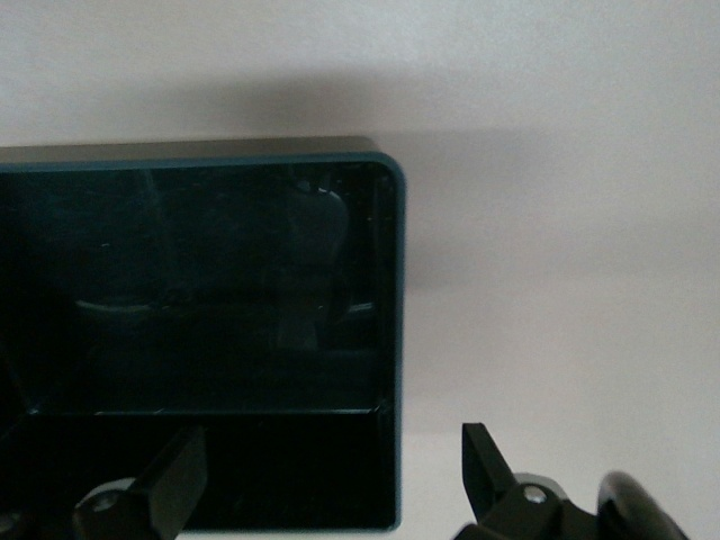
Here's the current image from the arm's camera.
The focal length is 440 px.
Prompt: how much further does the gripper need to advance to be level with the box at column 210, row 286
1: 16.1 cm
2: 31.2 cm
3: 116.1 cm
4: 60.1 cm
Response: 1

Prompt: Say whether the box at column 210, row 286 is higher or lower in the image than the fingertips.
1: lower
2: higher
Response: 2

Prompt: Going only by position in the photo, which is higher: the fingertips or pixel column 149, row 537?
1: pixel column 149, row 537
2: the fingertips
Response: 2

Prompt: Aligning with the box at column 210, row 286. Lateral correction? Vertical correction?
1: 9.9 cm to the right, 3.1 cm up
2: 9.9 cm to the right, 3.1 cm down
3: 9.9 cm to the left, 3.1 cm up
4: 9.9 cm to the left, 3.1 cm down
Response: 3

